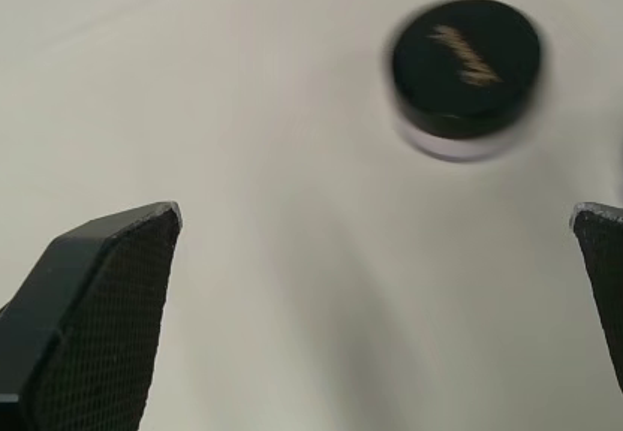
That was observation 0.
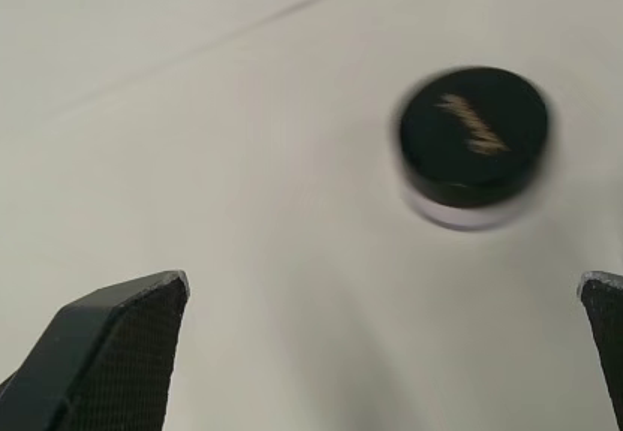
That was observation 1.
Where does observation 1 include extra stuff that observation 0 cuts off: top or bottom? Top
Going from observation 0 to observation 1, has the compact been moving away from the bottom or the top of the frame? The top
